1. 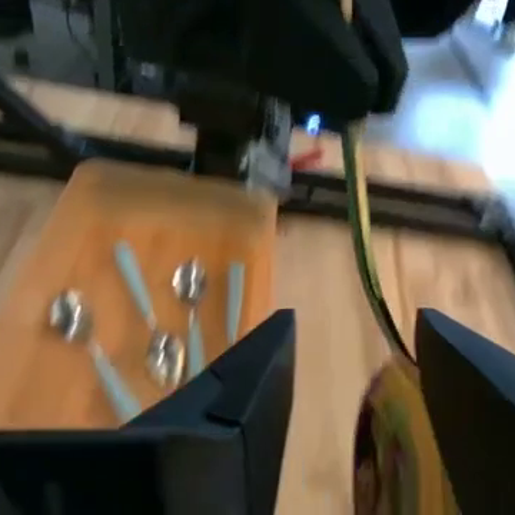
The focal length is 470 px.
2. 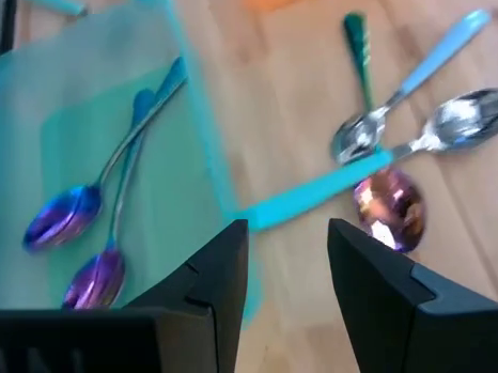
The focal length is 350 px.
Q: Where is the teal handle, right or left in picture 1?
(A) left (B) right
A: (A)
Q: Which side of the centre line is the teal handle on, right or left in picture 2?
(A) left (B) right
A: (B)
